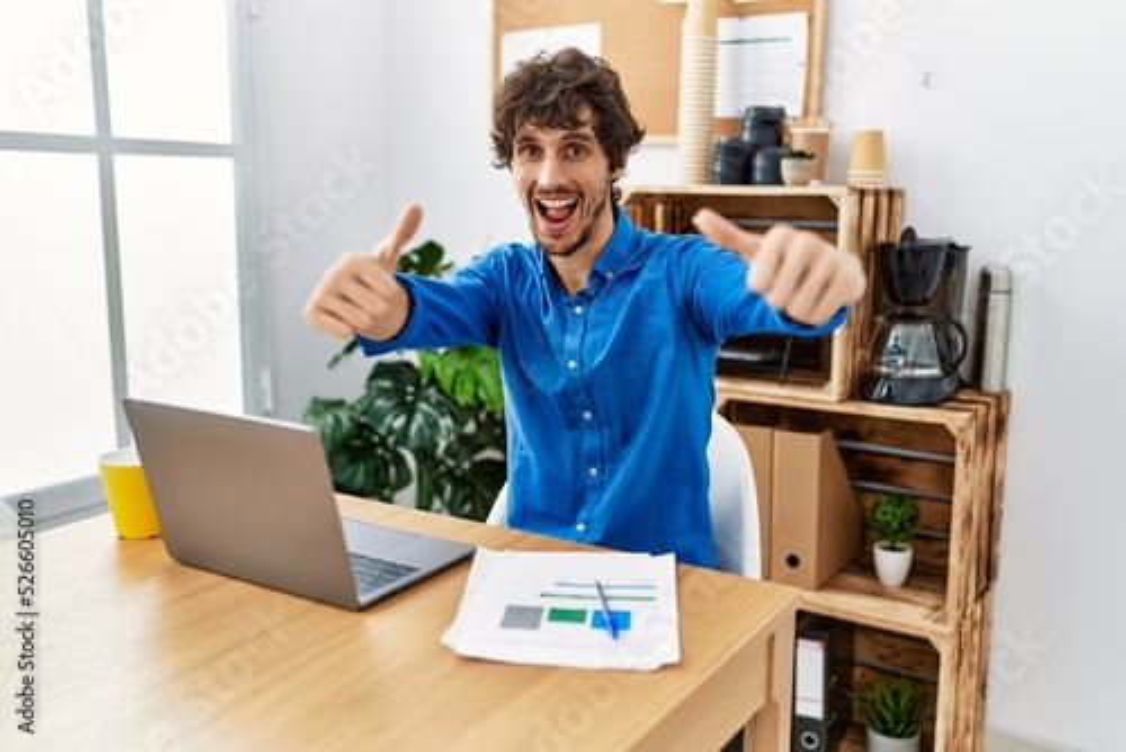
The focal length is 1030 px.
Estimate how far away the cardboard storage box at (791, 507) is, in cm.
234.6
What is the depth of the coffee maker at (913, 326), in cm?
225.0
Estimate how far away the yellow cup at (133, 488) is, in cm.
146.2
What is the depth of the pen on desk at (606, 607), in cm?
114.8
